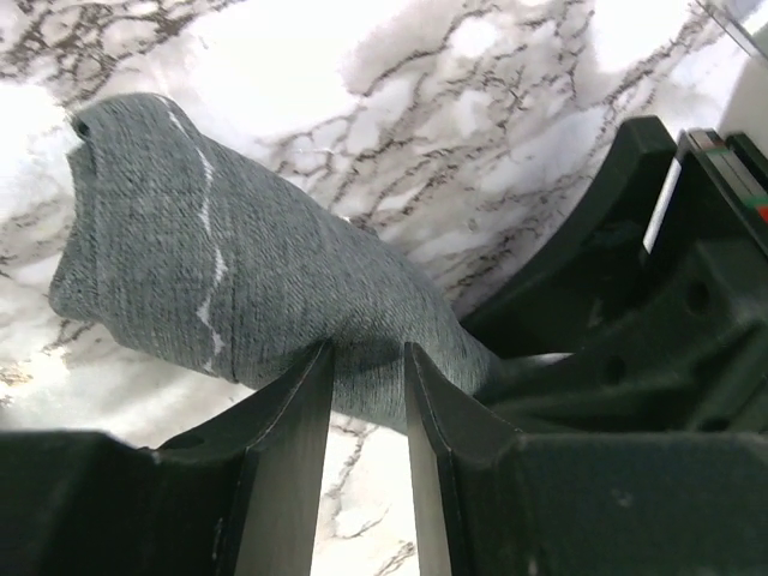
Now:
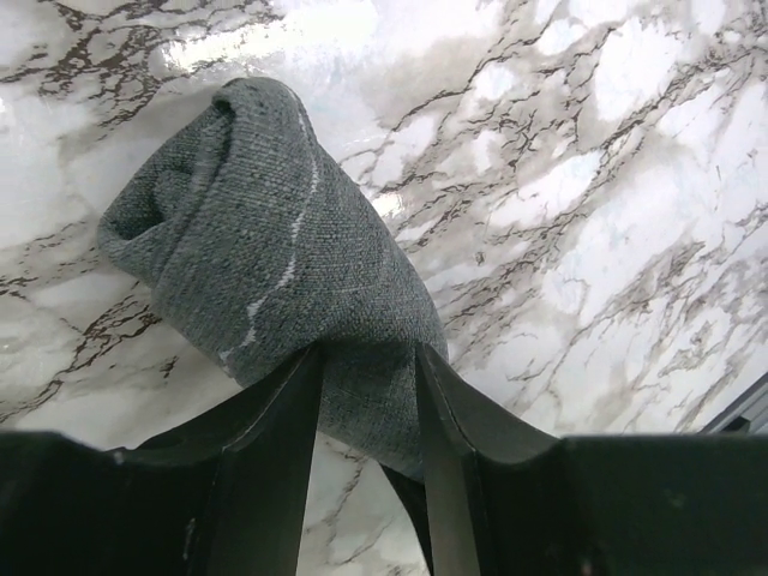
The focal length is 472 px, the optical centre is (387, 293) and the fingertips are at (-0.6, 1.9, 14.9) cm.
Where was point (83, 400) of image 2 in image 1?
[75, 372]
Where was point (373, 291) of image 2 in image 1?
[324, 261]
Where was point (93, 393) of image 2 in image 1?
[83, 365]
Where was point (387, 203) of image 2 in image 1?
[364, 171]
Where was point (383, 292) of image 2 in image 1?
[336, 262]
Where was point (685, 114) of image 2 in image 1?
[705, 61]
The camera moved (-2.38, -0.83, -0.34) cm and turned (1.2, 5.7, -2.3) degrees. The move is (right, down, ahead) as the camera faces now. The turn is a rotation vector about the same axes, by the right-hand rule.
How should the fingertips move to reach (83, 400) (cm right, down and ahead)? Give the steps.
Same point in image 1: (75, 372)
Lens distortion: small
Corrected for the turn = (75, 372) rotated by (-1.2, -5.7, 2.3) degrees = (-2, 374)
Parallax in x = -2 - 83 = -85 px
Pixels from centre = -2 - 387 = -389 px
Depth = (focal length * move right - pixels from centre * move ahead) / parallax = (472 * (-2.38) - (-389) * (-0.34)) / (-85) = (-1123.36 - 132.26) / (-85) = -1255.62 / (-85) = 14.8 cm
Right of the camera = (x - centre x) * depth / focal length = (83 - 387) * 14.8 / 472 = -9.5 cm
Down from the camera = (y - centre y) * depth / focal length = (400 - 293) * 14.8 / 472 = 3.4 cm
Offset = (right, down, depth) - fingertips = (-9.5, 3.4, 14.8) - (-0.6, 1.9, 14.9) = (-8.9, 1.5, -0.1) cm
If I closed now, would that point be between the fingertips? no
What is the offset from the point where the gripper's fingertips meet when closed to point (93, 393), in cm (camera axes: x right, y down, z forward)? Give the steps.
Same point in image 1: (83, 365)
Lens distortion: small
Corrected for the turn = (83, 365) rotated by (-1.2, -5.7, 2.3) degrees = (7, 367)
Parallax in x = 7 - 93 = -86 px
Pixels from centre = 7 - 387 = -380 px
Depth = (focal length * move right - pixels from centre * move ahead) / parallax = (472 * (-2.38) - (-380) * (-0.34)) / (-86) = (-1123.36 - 129.2) / (-86) = -1252.56 / (-86) = 14.6 cm
Right of the camera: about -9.3 cm
Down from the camera: about 3.1 cm
Offset = (right, down, depth) - fingertips = (-9.3, 3.1, 14.6) - (-0.6, 1.9, 14.9) = (-8.7, 1.2, -0.3) cm
If I closed now, would that point be between the fingertips? no
